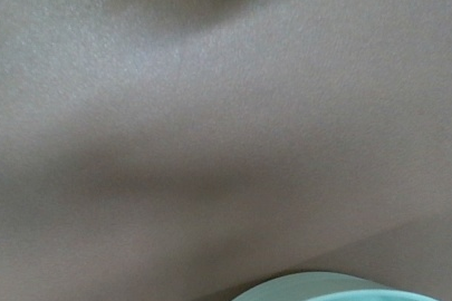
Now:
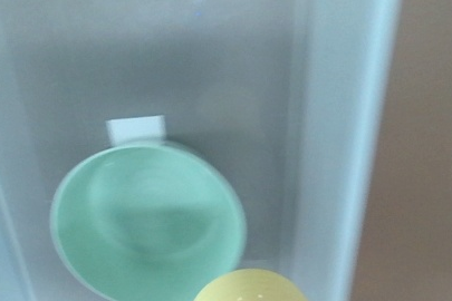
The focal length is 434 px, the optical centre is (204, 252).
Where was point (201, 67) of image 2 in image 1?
out of view
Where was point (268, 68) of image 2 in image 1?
out of view
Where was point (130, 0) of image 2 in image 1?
out of view
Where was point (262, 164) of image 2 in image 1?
out of view
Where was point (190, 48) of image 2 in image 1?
out of view
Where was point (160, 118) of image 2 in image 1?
out of view
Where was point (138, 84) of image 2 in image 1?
out of view
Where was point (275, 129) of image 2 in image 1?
out of view
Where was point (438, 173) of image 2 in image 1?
[29, 243]
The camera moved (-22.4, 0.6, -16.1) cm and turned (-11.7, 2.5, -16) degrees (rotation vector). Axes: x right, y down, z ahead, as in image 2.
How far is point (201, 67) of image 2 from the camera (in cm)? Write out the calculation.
In image 1: out of view, so can't triangulate
Depth by eye ~ 26.5 cm
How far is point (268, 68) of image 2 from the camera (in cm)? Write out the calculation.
In image 1: out of view, so can't triangulate
Depth by eye ~ 26.5 cm
